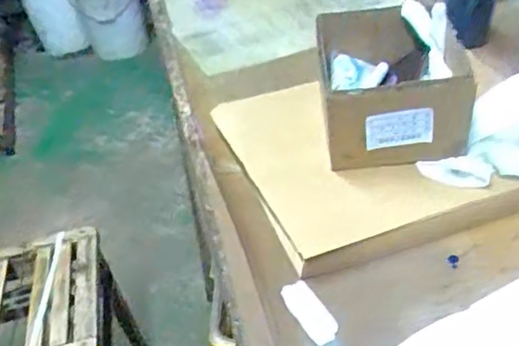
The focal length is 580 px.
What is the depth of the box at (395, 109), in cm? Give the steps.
Opposite edges: (395, 6), (395, 164)
Real span ≈ 18.7 cm
Span in pixels = 164 - 6 = 158 px
Distance = focal length · real span / span in pixels = 580 · 18.7 / 158 = 68.6 cm
